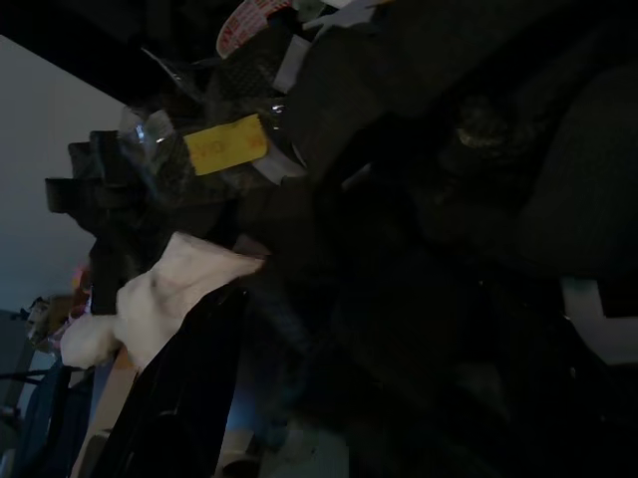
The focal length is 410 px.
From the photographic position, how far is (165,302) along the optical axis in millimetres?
155

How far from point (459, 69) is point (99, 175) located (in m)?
0.257

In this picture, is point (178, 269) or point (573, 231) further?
point (178, 269)

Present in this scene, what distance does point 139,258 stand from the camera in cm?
26.2

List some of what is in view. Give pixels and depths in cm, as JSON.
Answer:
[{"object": "crumpled white paper", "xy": [149, 299], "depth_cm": 15.6}]

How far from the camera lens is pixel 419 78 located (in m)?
0.083

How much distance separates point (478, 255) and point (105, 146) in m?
0.253

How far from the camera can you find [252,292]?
12.2 centimetres

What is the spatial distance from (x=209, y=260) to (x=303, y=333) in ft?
0.147

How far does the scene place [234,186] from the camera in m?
0.176

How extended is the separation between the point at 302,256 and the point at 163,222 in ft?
0.446

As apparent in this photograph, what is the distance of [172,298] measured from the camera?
6.08 inches

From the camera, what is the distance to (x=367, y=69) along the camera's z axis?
0.089m

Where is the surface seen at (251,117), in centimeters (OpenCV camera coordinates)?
(-2.8, -5.0, 16.7)

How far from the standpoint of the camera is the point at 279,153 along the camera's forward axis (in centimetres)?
15.0

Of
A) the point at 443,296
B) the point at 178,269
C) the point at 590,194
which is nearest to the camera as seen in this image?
the point at 590,194

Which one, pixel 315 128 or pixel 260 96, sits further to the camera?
pixel 260 96

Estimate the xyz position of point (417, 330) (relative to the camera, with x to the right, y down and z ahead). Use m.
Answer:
(0.023, 0.022, 0.097)
